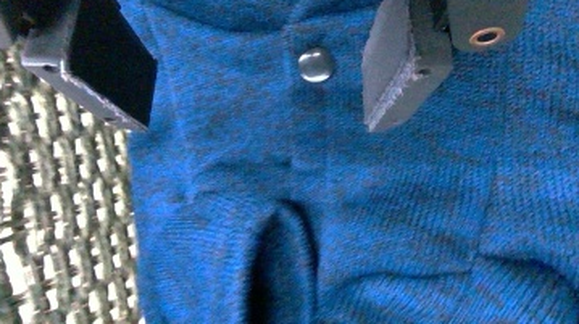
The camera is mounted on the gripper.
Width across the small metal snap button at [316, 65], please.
around 12 millimetres
